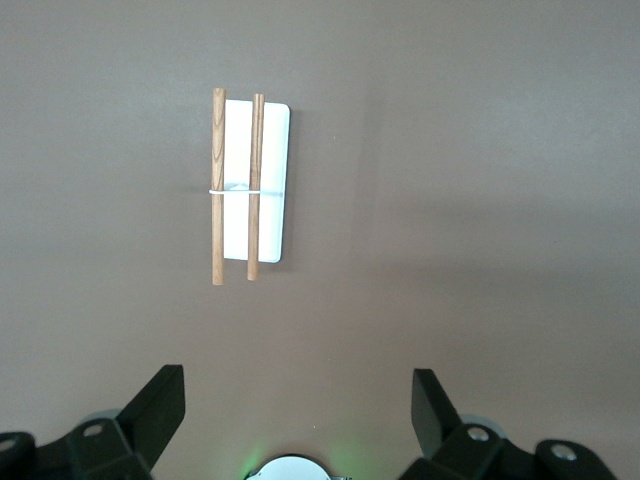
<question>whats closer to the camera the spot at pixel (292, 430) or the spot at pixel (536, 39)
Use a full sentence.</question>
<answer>Of the spot at pixel (536, 39) and the spot at pixel (292, 430), the one nearer the lens is the spot at pixel (536, 39).</answer>
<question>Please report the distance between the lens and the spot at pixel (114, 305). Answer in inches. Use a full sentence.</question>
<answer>The spot at pixel (114, 305) has a depth from the camera of 25.6 inches.</answer>
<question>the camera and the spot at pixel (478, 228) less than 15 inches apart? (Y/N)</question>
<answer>N</answer>
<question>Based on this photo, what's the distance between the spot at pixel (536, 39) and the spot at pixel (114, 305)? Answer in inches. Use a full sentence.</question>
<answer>As the crow flies, the spot at pixel (536, 39) to the spot at pixel (114, 305) is 30.1 inches.</answer>
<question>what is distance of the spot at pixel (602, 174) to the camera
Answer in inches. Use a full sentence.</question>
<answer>The spot at pixel (602, 174) appears at a camera distance of 22.3 inches.</answer>
